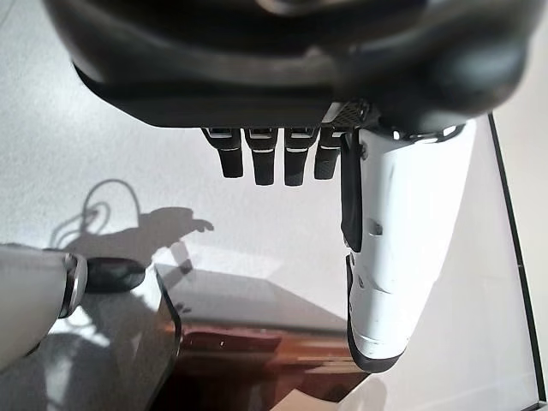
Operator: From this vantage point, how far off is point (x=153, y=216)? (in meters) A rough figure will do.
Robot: 0.60 m.
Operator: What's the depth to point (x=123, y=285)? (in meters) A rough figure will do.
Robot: 0.52 m.
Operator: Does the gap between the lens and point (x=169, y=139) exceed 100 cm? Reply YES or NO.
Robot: NO.
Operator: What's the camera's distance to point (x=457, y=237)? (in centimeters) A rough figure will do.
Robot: 121 cm.
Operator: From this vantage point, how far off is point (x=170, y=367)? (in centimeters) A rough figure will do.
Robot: 25 cm.
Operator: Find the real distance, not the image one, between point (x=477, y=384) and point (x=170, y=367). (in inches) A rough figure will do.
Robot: 52 in.
